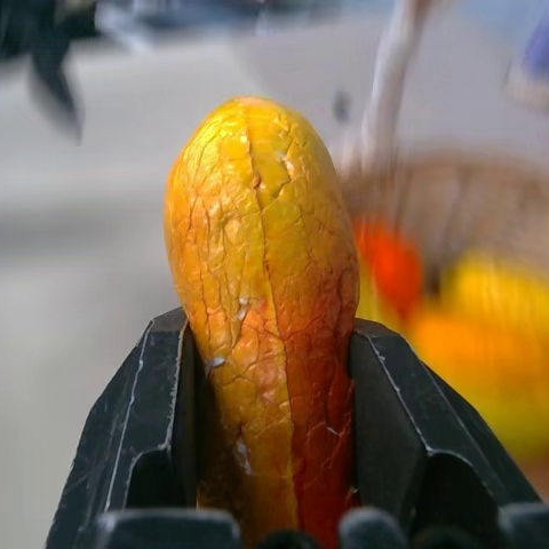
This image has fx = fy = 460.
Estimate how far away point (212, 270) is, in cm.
7.7
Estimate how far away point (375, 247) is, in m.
0.255
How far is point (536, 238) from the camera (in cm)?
25.5
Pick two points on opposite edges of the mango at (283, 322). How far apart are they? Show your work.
Actual size: about 2.9 cm
Endpoints: (193, 335), (354, 313)
Apparent size = sqrt((354 - 193)^2 + (335 - 313)^2) = 162 px
